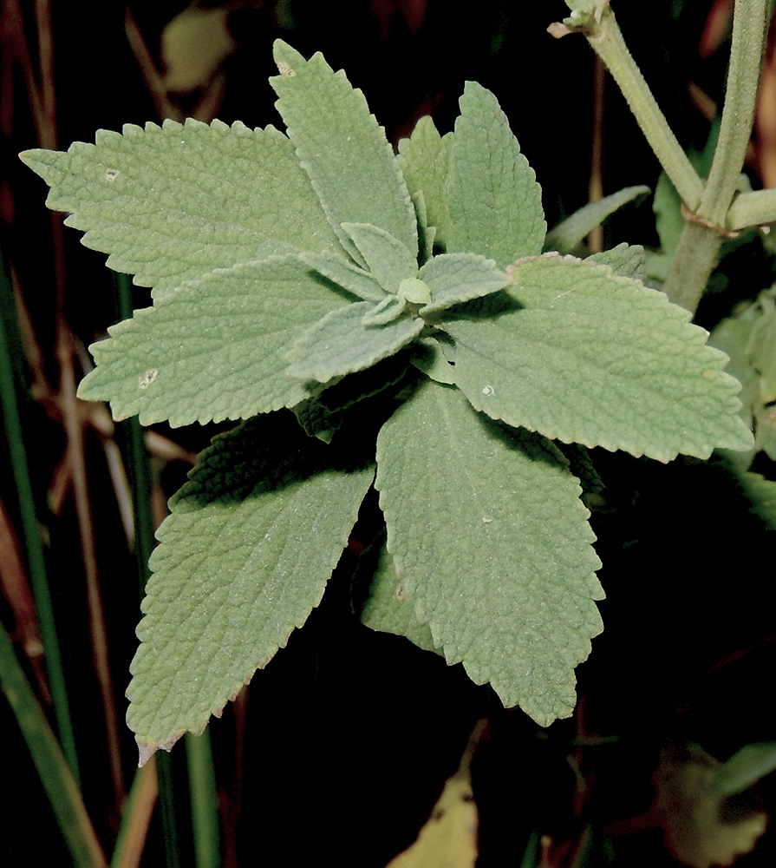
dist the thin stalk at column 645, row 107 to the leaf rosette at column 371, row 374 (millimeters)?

73 mm.

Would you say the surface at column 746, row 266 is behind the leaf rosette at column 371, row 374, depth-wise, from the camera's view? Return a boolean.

True

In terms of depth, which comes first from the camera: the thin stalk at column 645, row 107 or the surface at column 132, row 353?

The surface at column 132, row 353.

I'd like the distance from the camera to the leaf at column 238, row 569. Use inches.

8.7 in.

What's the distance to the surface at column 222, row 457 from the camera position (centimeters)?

22.4 cm.

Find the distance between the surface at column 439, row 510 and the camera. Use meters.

0.211 m.

